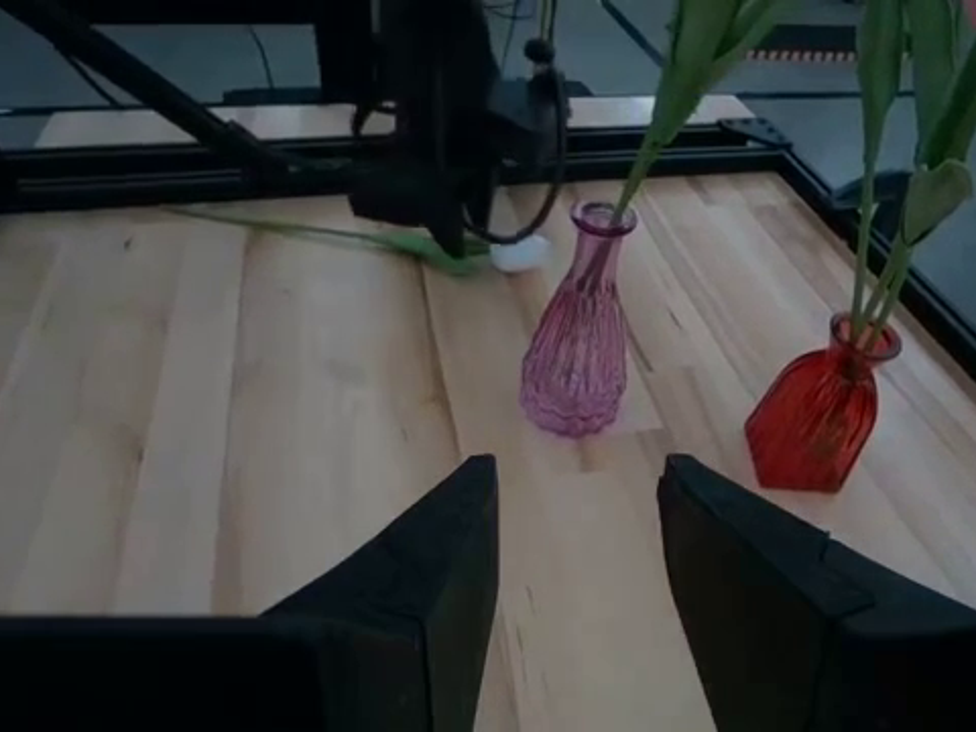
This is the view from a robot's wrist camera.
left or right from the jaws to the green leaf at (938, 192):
Right.
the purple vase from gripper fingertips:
27.9 cm.
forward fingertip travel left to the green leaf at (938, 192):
13.3 cm.
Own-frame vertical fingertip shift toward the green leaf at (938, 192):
Up.
